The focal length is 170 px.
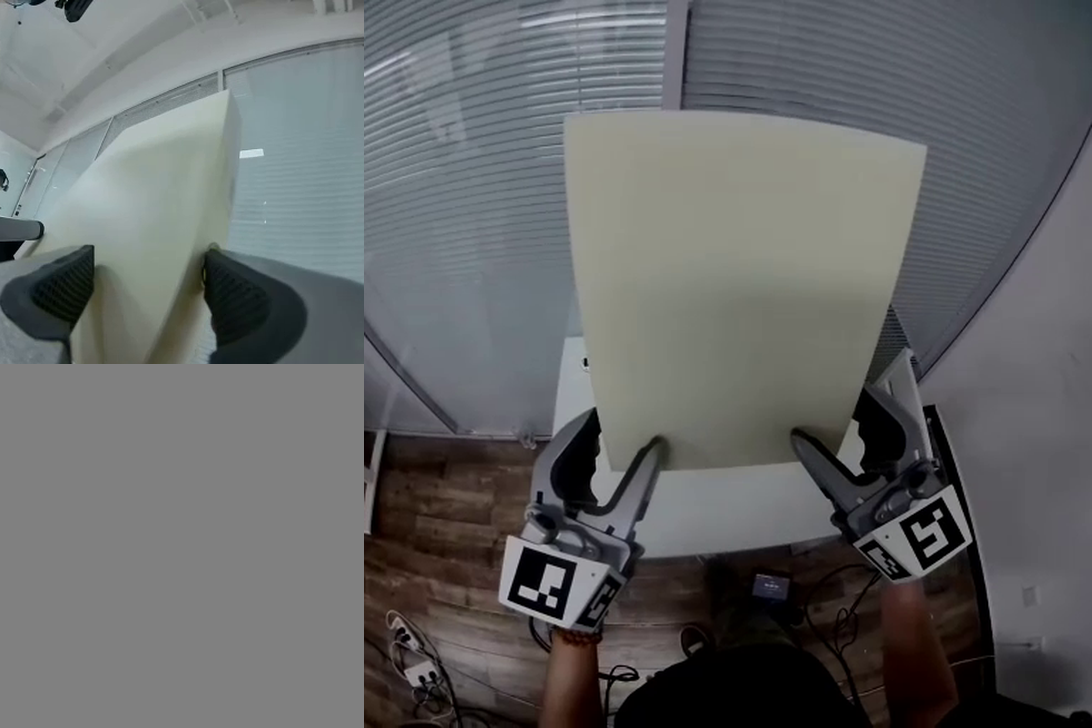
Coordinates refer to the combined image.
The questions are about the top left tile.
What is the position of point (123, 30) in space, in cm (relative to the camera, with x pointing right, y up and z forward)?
(-65.9, 194.4, 157.8)

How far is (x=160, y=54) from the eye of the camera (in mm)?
1717

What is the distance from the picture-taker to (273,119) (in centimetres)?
73.9

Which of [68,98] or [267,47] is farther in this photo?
[68,98]

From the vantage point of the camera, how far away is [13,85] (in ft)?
6.985

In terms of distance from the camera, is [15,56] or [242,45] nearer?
[242,45]

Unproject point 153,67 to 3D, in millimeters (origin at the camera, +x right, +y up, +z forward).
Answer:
(-279, 1300, 1645)

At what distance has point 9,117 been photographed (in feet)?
8.200

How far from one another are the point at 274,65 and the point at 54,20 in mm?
2698

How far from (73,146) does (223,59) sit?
6.415ft

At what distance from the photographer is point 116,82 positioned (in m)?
2.089

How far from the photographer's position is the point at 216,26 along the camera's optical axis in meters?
1.387

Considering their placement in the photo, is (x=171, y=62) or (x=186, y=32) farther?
(x=186, y=32)

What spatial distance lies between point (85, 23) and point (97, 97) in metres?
1.120

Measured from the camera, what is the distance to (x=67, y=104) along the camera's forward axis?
2.893 meters

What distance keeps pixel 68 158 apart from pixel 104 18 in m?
1.911

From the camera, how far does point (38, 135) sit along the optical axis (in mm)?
3145

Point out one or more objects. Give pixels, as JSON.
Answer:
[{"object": "board", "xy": [147, 253]}]
